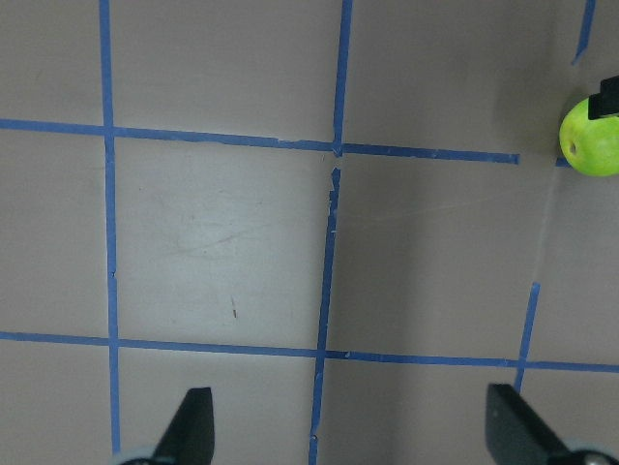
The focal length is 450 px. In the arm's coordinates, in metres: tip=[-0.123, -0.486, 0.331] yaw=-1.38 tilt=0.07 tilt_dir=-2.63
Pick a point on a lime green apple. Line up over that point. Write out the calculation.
Lime green apple: pixel (590, 140)
Where the gripper would land: (318, 230)
Error right in the picture ≈ 0.254 m
Error up in the picture ≈ 0.090 m
Picture right, in the arm's axes = (cos(yaw), sin(yaw)) = (cos(-1.38), sin(-1.38)) = (0.190, -0.982)
Picture up, in the arm's axes = (-sin(yaw), cos(yaw)) = (0.982, 0.190)
Move = error right × picture right + error up × picture up = 0.254 × (0.190, -0.982) + 0.090 × (0.982, 0.190) = (0.137, -0.232) m
New position = tip + move = (-0.123, -0.486) + (0.137, -0.232) = (0.014, -0.718) m
Length of the move = √(0.137² + (-0.232)²) = 0.269 m
Already lined up (within 0.02 m)? 0.269 ≥ 0.02, so no
